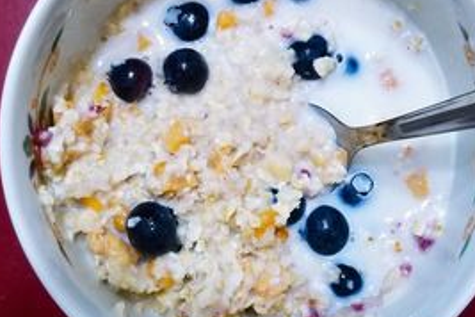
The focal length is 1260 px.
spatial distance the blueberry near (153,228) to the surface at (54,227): 1.2 inches.
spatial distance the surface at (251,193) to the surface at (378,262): 1.9 inches.
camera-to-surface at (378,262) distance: 15.9 inches.
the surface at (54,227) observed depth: 14.7 inches.
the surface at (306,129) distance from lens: 15.6 inches.
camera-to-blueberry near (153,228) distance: 14.7 inches.
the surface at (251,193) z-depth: 15.2 inches.
